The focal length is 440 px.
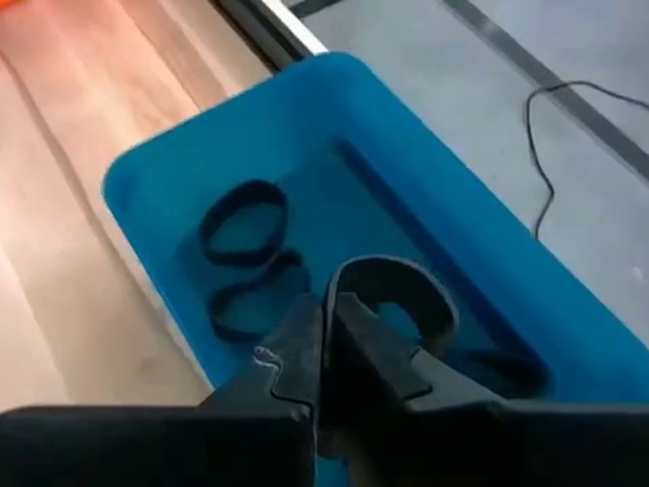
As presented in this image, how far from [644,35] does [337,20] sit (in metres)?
1.022

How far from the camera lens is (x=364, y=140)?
0.227 metres

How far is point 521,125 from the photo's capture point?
1.347 metres

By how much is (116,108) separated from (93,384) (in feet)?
0.532

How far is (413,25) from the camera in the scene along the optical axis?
149.2 cm

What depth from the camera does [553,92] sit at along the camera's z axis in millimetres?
1410

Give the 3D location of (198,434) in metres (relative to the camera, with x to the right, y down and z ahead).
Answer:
(-0.010, 0.015, 0.033)

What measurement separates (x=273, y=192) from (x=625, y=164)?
142.0cm

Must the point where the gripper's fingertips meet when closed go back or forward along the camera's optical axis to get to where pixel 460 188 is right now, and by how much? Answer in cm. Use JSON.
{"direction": "forward", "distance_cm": 7.8}

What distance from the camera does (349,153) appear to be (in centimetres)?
24.2

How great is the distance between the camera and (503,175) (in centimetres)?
127.0

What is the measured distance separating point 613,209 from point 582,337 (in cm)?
128.5

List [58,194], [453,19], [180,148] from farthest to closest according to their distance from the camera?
[453,19]
[58,194]
[180,148]

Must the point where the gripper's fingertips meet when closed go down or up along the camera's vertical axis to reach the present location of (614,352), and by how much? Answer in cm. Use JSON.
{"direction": "down", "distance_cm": 2.1}

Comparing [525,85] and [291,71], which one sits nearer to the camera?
[291,71]

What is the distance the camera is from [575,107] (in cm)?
139.0

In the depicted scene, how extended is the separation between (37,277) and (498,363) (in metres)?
0.226

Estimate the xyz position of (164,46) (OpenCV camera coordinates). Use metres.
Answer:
(-0.106, -0.130, 0.281)

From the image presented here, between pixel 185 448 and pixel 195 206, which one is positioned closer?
pixel 185 448

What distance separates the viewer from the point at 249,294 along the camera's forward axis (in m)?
0.213

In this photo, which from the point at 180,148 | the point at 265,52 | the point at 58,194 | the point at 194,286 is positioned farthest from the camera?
the point at 265,52

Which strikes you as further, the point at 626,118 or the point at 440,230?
the point at 626,118

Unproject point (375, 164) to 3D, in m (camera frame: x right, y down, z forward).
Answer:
(0.026, -0.041, 0.231)

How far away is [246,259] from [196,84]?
0.127 metres

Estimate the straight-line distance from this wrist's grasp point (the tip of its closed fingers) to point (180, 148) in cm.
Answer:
11.4

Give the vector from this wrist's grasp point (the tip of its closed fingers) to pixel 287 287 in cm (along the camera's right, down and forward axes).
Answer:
(-2.0, 0.4, 10.5)

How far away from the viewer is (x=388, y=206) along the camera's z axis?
0.236 metres
